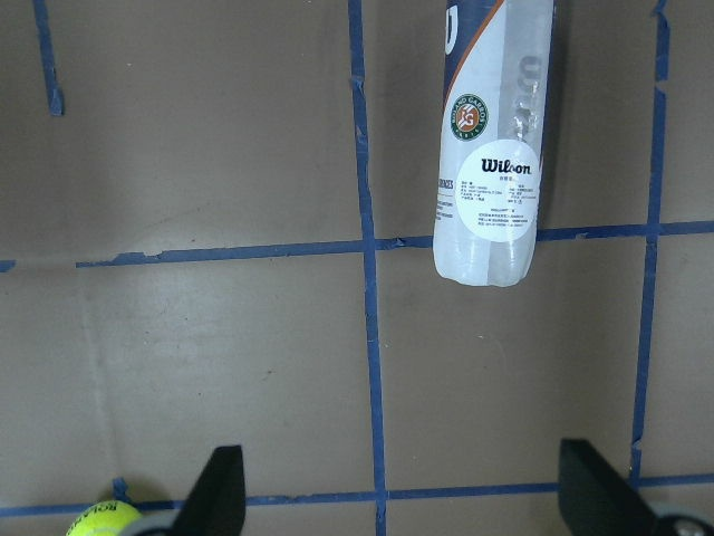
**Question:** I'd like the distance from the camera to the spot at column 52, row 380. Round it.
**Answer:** 47 cm

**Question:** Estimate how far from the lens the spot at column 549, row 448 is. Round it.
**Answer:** 48 cm

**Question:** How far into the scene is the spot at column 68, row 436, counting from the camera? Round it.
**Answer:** 48 cm

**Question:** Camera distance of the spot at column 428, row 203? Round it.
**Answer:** 43 cm

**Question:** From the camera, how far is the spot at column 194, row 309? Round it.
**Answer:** 45 cm

